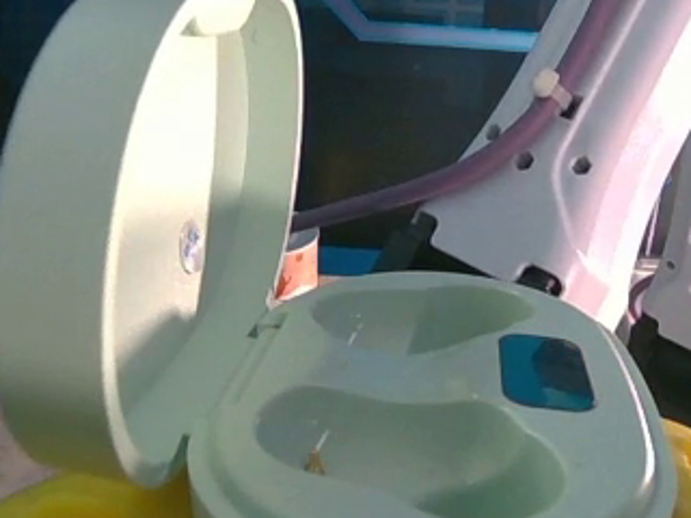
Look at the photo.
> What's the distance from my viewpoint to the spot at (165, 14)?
approx. 6.2 centimeters
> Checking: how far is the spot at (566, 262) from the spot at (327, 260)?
approx. 56.7 centimeters
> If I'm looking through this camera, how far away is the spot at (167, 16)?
approx. 6.2 centimeters
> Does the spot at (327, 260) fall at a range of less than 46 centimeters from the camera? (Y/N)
N
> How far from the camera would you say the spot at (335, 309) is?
approx. 9.6 centimeters
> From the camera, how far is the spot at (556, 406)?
approx. 7.4 centimeters
